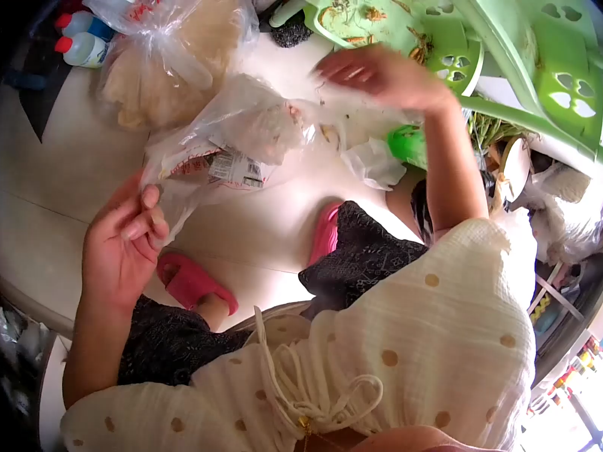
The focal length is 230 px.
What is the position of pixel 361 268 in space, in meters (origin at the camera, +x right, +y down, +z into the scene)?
(0.069, 0.049, 0.256)

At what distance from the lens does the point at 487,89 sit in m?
0.352

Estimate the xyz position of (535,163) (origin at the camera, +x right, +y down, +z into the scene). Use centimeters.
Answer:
(82.0, -23.6, 47.2)

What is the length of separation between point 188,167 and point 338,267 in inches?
12.91

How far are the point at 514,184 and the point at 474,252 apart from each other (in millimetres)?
508

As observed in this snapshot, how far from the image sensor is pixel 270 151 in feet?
1.054

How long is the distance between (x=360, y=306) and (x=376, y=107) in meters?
0.481

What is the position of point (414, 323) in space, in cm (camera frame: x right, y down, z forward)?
(8.9, 7.8, 15.7)

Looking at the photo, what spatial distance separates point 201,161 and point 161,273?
292 mm

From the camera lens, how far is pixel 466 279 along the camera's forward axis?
16.6 cm

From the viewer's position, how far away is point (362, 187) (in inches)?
22.82

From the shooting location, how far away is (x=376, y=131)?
514mm

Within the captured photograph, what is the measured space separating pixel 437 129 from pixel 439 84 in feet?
0.163

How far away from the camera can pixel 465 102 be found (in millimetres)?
315

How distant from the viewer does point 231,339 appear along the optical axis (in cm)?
34.2

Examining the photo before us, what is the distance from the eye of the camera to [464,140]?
0.193 meters

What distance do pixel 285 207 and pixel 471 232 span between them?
0.420m

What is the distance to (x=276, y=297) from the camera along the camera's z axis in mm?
610
